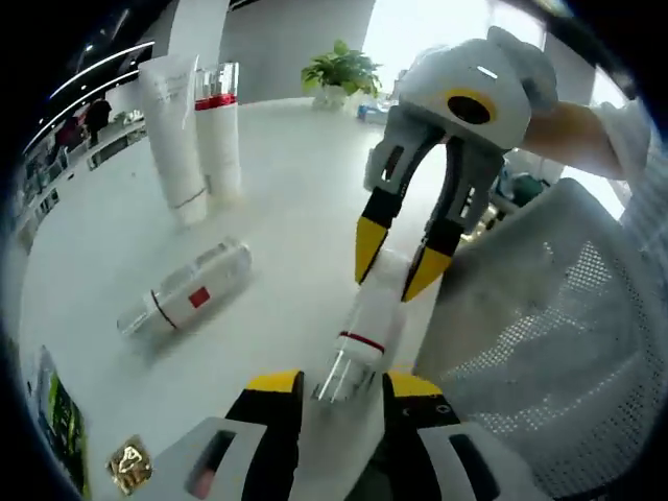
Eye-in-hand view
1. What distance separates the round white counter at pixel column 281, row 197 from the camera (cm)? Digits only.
24.6
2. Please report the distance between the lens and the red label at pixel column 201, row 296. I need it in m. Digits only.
0.133
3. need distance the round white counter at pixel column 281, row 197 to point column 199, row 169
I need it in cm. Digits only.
10.4
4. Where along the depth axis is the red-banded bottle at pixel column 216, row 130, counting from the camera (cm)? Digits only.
15.8
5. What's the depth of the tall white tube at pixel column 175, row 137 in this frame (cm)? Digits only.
12.3
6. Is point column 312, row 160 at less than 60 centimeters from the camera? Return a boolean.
true
